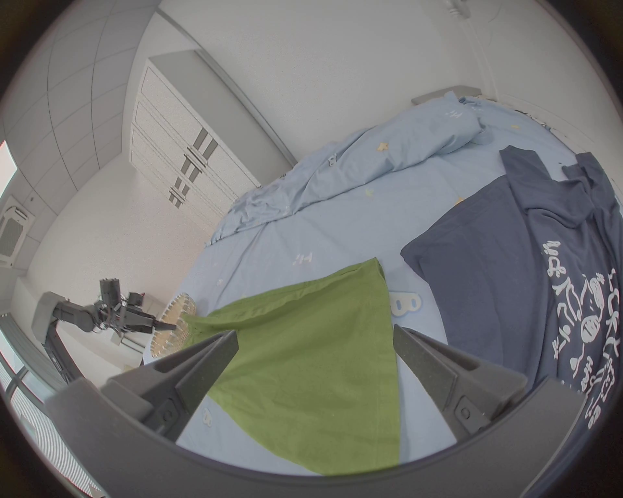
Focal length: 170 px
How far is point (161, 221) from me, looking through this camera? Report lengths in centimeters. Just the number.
206
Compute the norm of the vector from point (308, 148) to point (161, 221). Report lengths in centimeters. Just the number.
243
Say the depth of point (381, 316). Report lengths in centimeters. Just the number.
18
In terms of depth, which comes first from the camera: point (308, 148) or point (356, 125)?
point (356, 125)
